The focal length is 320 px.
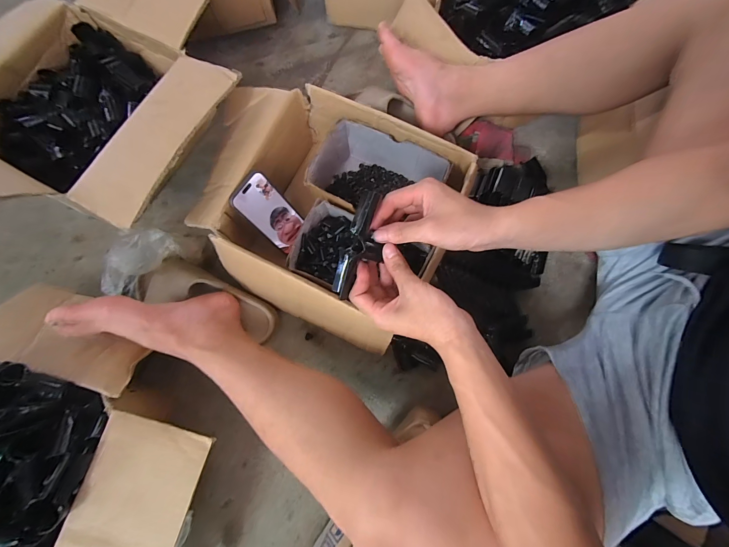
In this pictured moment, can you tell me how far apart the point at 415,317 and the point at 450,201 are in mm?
126

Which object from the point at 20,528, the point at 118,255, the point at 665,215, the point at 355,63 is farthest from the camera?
the point at 355,63

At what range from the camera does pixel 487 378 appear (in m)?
0.304

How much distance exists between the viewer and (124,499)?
1.275 ft

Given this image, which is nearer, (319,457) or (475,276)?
(319,457)

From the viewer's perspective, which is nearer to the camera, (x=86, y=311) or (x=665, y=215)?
(x=665, y=215)

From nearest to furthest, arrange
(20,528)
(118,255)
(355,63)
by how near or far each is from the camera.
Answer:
(20,528) → (118,255) → (355,63)

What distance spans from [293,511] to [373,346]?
0.282 metres

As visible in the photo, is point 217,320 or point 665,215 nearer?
point 665,215

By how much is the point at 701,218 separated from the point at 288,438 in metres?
0.490

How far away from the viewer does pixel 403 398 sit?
1.756 feet

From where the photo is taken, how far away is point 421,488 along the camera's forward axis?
31.1 cm

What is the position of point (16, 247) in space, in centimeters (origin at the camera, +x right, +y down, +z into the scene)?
(-67.3, -4.9, 61.9)

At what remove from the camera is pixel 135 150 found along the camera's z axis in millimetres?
488

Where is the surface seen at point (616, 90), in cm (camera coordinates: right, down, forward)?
(35.1, -25.4, 44.6)

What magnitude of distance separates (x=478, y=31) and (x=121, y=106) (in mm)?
668

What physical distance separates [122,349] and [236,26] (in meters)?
0.725

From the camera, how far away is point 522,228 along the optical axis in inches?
13.01

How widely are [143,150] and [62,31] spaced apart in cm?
38.8

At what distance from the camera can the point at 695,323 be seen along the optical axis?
0.328 meters

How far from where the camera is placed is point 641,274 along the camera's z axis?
1.416 ft

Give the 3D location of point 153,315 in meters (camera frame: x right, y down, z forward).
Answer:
(-0.294, 0.059, 0.447)

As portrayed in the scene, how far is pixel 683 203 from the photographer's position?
0.309 m
